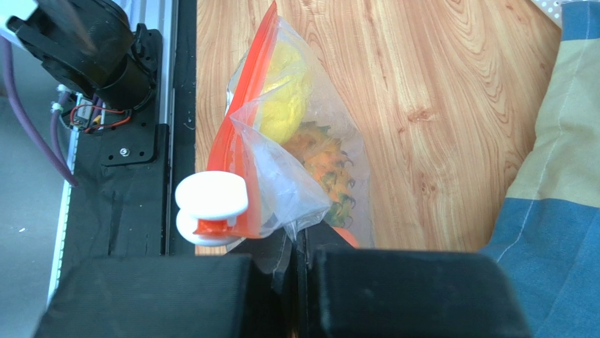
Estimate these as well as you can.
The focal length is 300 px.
- The spot at [527, 114] vs the spot at [258, 258]: how much deeper into the scene is the first (millimetres)?
- by 286 mm
- the camera and the spot at [549, 272] less than 380 mm apart? Reply YES or NO.
- YES.
- Any idea how far the spot at [116, 144] is from the spot at [285, 203] (millimetres)?
- 356 mm
